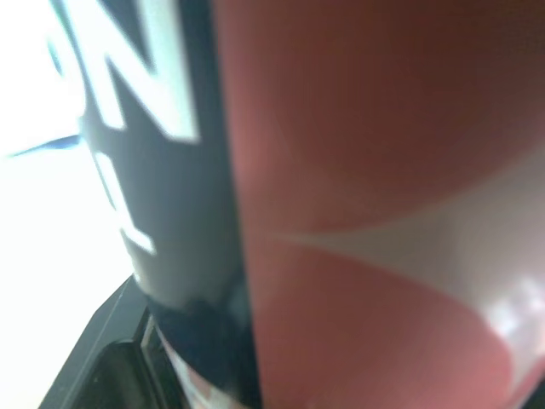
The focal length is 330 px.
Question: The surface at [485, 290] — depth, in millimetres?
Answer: That's 56 millimetres.

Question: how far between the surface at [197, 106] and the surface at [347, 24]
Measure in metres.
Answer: It's about 0.020 metres.

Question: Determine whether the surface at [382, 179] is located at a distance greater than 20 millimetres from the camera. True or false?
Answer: true

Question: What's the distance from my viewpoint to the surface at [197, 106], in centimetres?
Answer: That's 4.2 centimetres.

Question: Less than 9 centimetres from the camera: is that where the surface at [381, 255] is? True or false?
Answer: true

